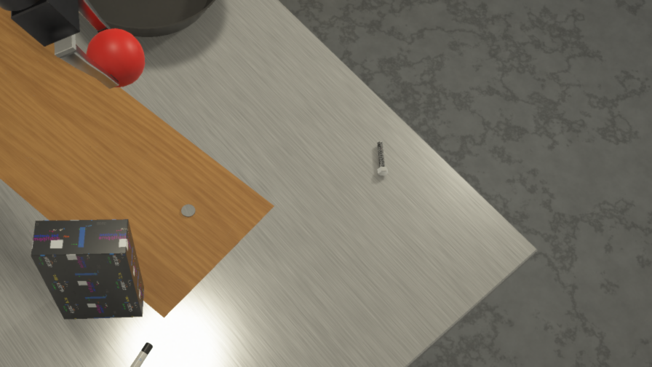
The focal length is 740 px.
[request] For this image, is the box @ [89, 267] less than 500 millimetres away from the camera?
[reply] no
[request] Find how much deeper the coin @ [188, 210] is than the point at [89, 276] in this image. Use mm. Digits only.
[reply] 189
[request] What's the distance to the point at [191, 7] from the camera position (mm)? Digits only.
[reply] 1130
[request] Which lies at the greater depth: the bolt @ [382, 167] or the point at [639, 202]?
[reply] point at [639, 202]
